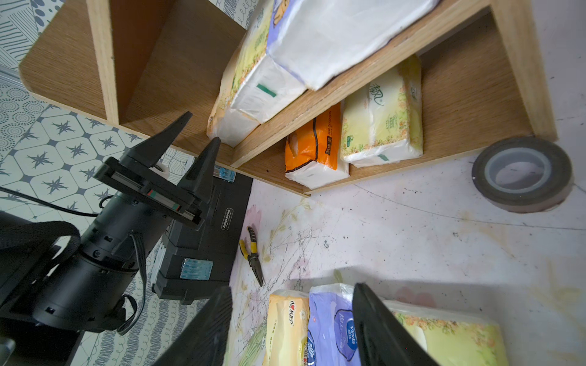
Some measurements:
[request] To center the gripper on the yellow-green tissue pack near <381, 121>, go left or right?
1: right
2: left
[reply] 1
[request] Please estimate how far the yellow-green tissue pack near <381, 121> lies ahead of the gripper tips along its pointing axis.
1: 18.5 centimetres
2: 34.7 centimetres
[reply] 1
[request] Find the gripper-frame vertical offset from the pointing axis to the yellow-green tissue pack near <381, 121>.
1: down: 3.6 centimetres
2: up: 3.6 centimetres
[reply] 2
